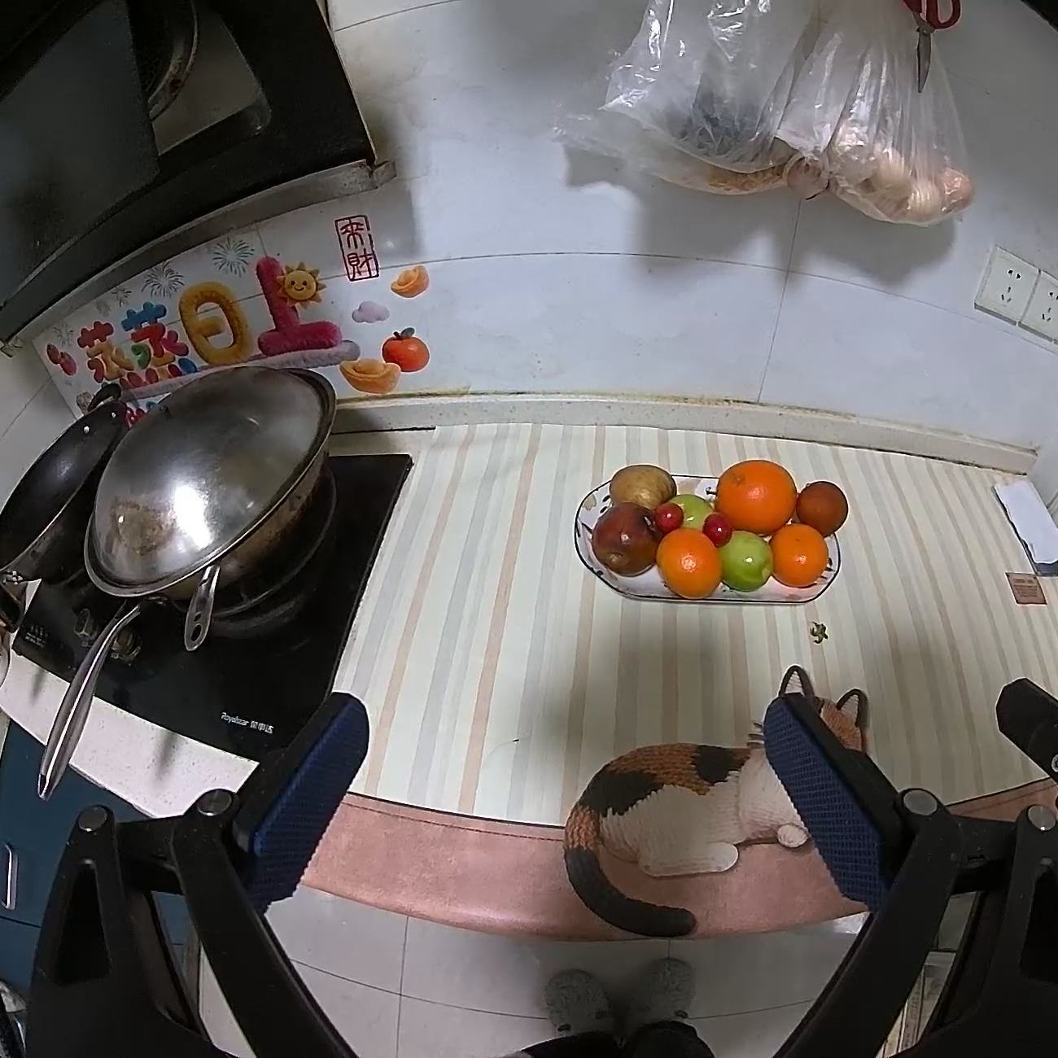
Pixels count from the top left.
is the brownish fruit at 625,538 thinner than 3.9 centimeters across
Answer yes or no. no
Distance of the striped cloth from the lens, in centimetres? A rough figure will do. 43 centimeters
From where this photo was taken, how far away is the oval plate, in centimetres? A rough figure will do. 46 centimeters
